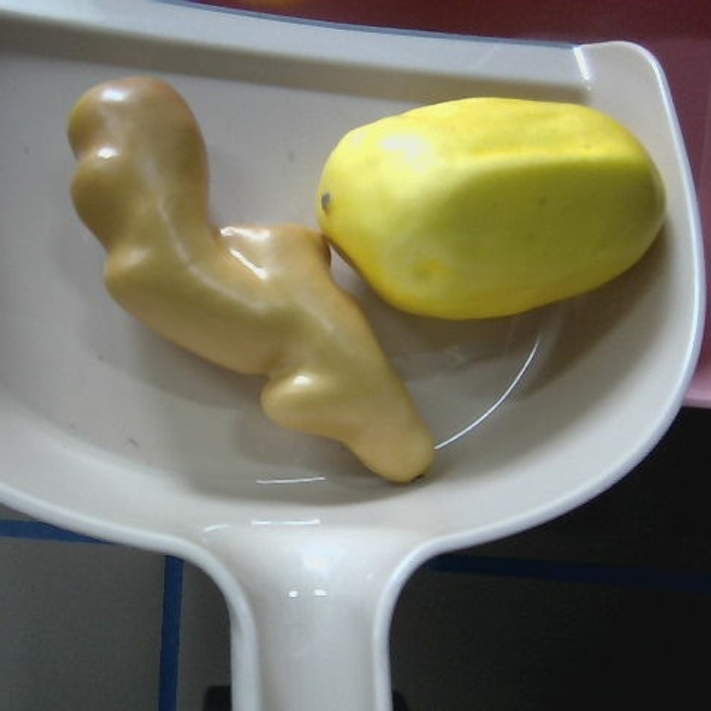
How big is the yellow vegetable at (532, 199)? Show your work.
Actual size ≈ 9.3 cm
Opposite edges: (327, 234), (661, 178)
Apparent size = sqrt((661 - 327)^2 + (234 - 178)^2) = 339 px
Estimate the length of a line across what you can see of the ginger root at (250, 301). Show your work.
Actual size ≈ 13.5 cm
Opposite edges: (69, 120), (422, 473)
Apparent size = sqrt((422 - 69)^2 + (473 - 120)^2) = 499 px
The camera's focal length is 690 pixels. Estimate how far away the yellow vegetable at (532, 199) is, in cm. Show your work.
Distance = focal length * actual size / apparent size = 690 * 9.3 / 339 = 18.9 cm
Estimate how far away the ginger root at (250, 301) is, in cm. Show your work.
Distance = focal length * actual size / apparent size = 690 * 13.5 / 499 = 18.7 cm
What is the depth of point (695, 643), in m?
0.362
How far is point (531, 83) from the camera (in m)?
0.220
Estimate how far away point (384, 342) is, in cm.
21.4
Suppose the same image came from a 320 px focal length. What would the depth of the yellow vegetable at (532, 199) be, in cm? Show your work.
Distance = focal length * actual size / apparent size = 320 * 9.3 / 339 = 8.8 cm
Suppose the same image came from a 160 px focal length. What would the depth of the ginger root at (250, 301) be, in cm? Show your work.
Distance = focal length * actual size / apparent size = 160 * 13.5 / 499 = 4.3 cm
